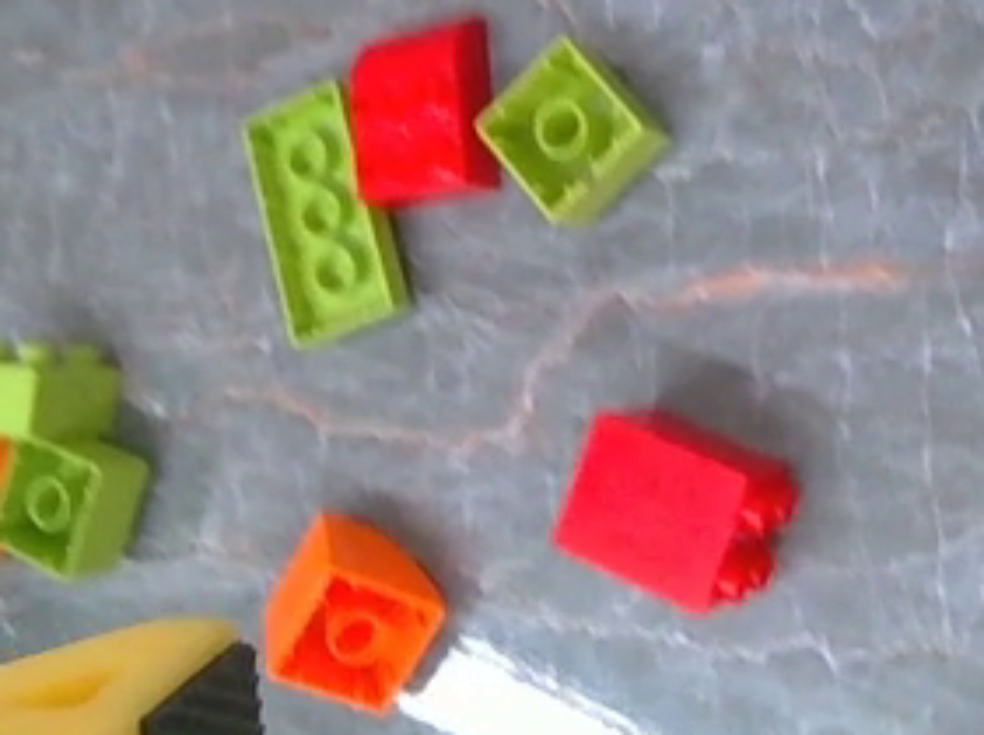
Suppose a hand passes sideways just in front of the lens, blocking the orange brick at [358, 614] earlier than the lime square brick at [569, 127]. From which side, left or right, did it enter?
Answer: left
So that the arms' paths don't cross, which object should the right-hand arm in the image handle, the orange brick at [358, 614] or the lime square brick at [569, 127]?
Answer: the lime square brick
